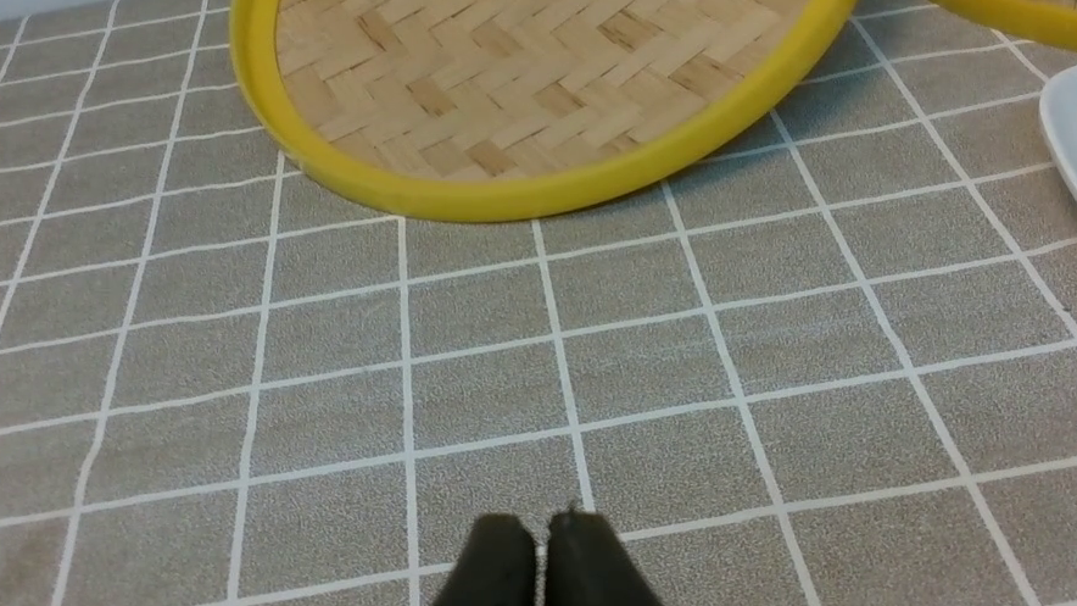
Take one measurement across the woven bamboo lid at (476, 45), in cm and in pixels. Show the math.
True size ≈ 23.9 cm
Endpoints: (233, 45), (830, 45)
Size in pixels = 830 − 233 = 597 px
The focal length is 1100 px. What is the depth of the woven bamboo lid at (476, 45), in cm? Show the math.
Distance = focal length × true size ÷ size in pixels = 1100 × 23.9 ÷ 597 = 44.0 cm
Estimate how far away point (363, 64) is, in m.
0.455
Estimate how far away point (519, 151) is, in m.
0.400
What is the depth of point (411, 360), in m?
0.339
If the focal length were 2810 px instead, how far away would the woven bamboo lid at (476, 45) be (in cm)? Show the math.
Distance = focal length × true size ÷ size in pixels = 2810 × 23.9 ÷ 597 = 112.5 cm
